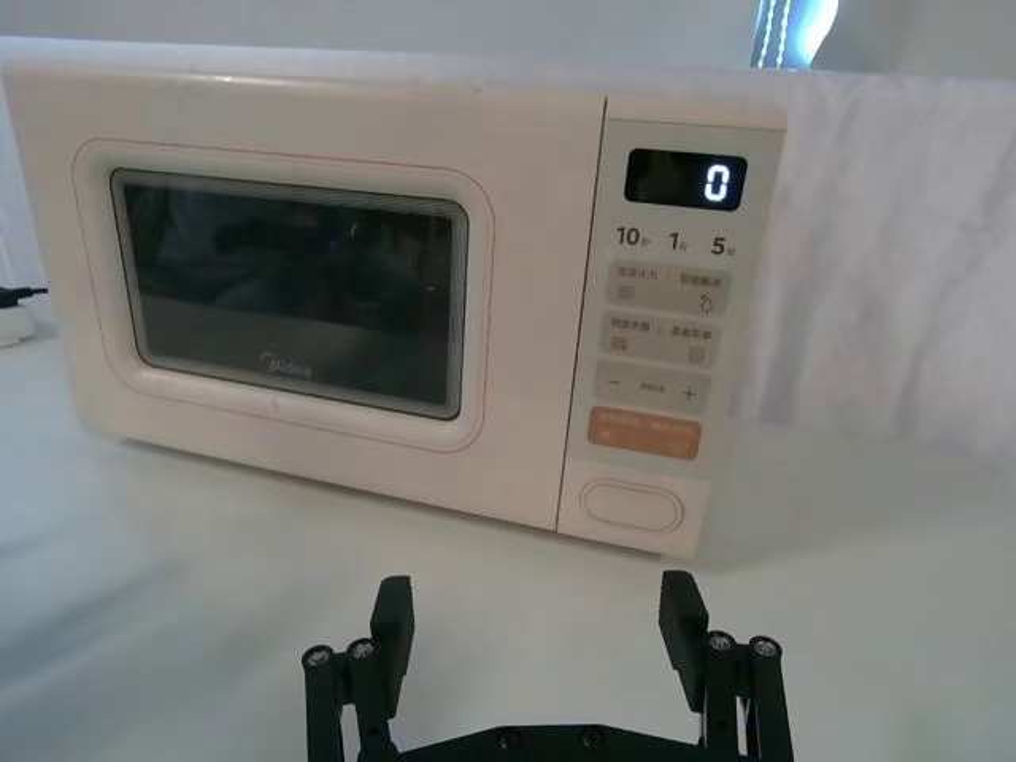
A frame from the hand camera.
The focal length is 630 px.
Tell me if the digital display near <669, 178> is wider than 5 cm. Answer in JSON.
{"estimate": false}
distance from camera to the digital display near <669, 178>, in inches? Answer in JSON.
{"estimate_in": 11.2}
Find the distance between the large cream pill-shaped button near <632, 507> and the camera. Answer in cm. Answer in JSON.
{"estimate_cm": 35.0}
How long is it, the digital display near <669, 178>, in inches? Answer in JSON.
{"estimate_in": 2.0}
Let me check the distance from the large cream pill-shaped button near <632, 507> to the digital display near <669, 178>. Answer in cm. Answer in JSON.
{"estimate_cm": 17.5}
